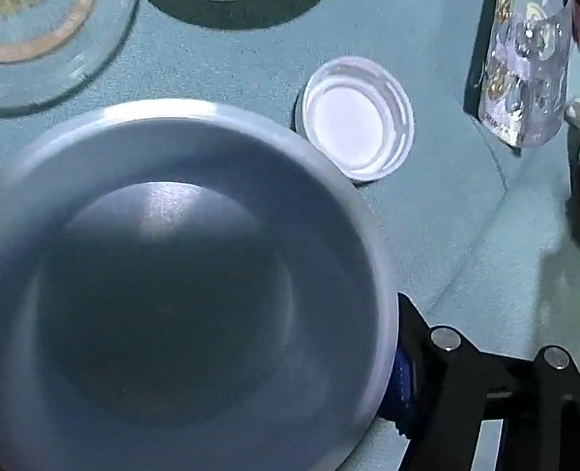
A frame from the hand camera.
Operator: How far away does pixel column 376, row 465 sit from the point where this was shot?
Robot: approx. 149 mm
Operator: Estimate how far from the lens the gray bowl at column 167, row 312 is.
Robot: approx. 104 mm
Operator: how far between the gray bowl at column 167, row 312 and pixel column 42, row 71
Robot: approx. 85 mm
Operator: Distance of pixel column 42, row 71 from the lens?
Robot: approx. 111 mm
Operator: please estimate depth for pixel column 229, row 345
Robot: approx. 108 mm
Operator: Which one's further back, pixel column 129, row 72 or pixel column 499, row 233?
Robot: pixel column 499, row 233
